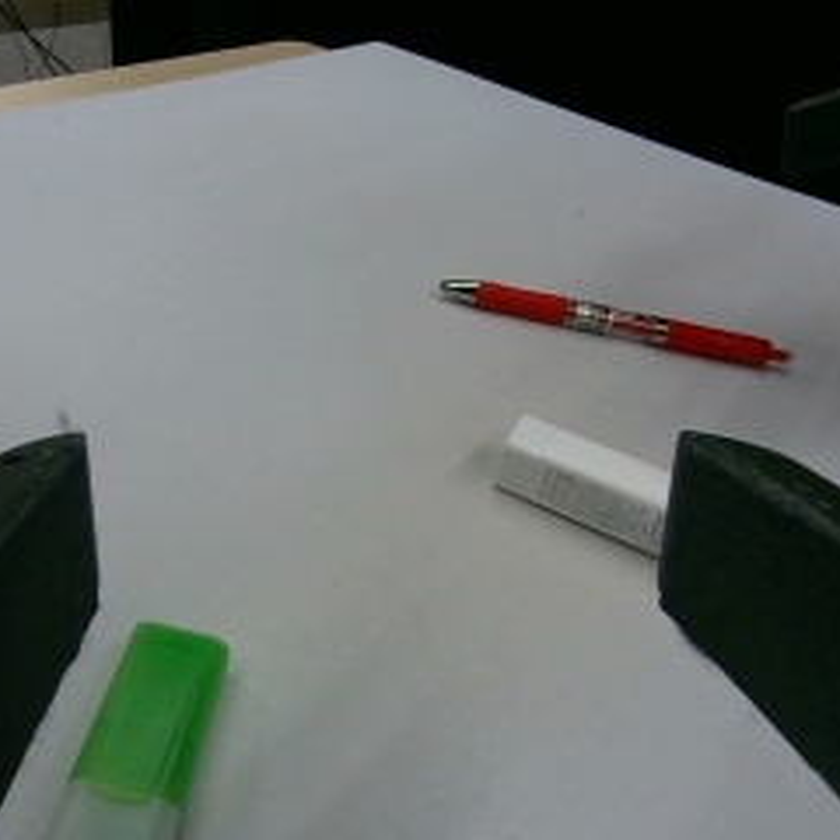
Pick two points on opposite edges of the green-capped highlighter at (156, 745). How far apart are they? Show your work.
Physical span ≈ 2.4 cm
Endpoints: (91, 724), (194, 758)
Span in the image = sqrt((194 - 91)^2 + (758 - 724)^2) = 108 px
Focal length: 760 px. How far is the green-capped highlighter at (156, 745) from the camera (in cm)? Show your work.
Distance = focal length * physical span / span in the image = 760 * 2.4 / 108 = 16.9 cm
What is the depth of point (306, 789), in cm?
16.9
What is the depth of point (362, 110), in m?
0.513
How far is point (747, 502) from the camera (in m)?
0.082
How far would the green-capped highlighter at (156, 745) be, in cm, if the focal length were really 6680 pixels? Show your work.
Distance = focal length * physical span / span in the image = 6680 * 2.4 / 108 = 148.4 cm
